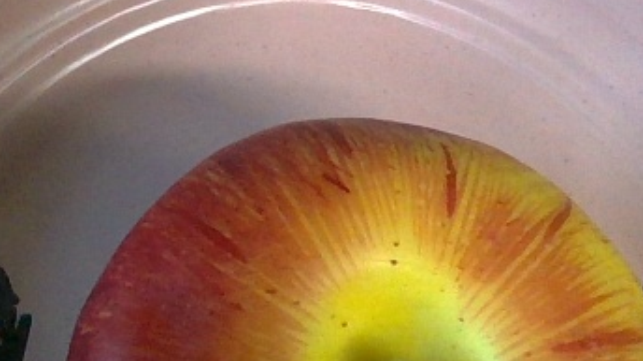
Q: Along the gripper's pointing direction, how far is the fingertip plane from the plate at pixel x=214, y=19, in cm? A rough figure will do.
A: 6 centimeters forward.
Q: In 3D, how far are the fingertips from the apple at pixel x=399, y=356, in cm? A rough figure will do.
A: I'd put it at 3 centimeters.
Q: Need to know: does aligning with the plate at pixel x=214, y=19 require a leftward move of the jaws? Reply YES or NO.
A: YES
